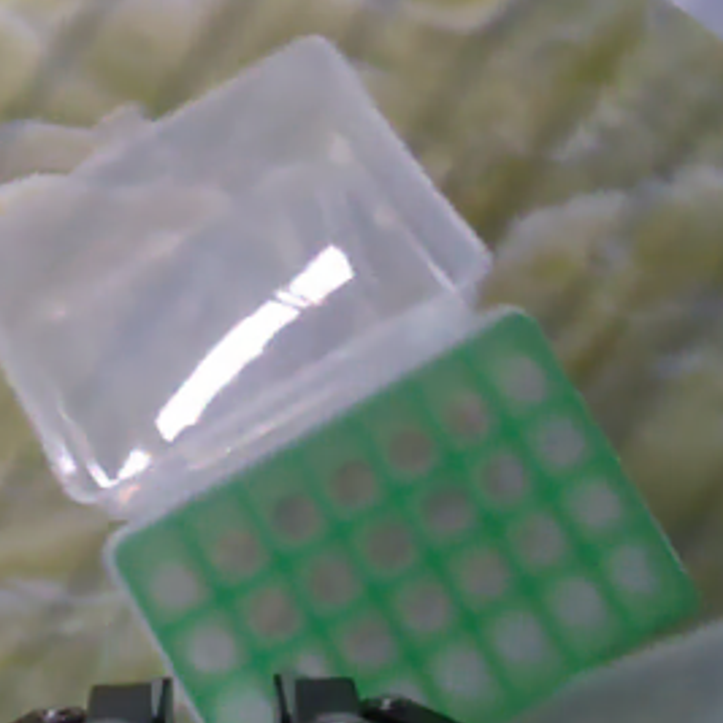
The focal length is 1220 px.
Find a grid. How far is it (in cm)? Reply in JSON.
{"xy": [434, 559], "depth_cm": 30.0}
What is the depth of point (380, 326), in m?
0.430
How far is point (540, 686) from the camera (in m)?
0.300
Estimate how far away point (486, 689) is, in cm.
30.0
